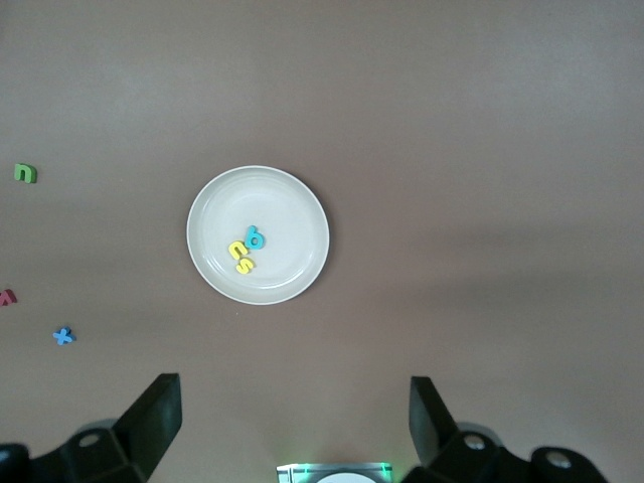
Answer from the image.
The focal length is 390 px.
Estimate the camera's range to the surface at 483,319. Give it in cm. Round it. 59 cm
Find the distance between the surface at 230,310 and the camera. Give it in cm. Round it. 59 cm
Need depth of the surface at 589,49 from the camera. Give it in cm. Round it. 49 cm
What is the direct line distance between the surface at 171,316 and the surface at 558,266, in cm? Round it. 58 cm
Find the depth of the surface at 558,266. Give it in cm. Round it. 56 cm
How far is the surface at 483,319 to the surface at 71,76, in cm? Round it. 67 cm
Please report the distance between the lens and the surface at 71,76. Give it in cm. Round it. 52 cm
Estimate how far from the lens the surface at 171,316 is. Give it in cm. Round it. 60 cm
